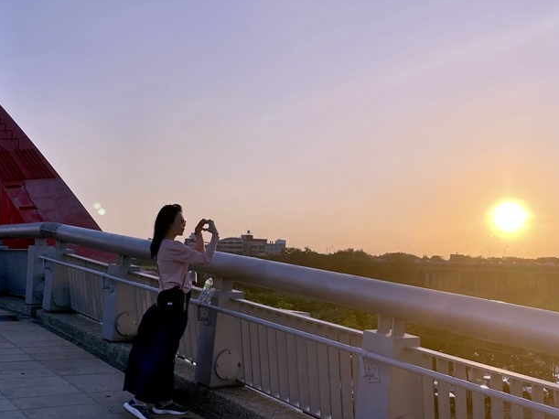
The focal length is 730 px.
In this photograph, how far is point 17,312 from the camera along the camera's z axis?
9756 millimetres

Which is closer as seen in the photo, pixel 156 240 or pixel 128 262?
pixel 156 240

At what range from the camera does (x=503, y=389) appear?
317 centimetres

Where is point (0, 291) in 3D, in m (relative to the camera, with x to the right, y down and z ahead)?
(-4.21, 1.24, 11.15)

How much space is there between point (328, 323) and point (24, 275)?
772cm

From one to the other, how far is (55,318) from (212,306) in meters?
3.88

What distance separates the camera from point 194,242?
5492 mm

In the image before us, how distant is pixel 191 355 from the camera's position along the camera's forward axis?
19.4ft

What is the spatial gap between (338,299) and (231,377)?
154 cm

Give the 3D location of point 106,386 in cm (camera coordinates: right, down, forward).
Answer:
(-140, 144, 598)

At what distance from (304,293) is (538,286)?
2327 inches

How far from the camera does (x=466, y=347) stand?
18.0m

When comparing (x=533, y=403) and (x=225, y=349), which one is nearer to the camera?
(x=533, y=403)

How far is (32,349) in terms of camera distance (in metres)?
7.36

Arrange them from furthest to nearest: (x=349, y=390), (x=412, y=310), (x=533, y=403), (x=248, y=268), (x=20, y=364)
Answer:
(x=20, y=364) → (x=248, y=268) → (x=349, y=390) → (x=412, y=310) → (x=533, y=403)

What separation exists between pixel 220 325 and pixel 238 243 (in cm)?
72

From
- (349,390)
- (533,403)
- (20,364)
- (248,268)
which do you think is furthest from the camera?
(20,364)

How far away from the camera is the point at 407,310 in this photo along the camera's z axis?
11.4ft

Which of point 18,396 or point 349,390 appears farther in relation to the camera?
point 18,396

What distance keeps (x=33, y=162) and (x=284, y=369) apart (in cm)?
2153

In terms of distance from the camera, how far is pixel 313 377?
440 centimetres

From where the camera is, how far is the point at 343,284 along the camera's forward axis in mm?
3987

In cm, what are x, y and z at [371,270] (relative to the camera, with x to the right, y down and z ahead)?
(607, 400, 4802)
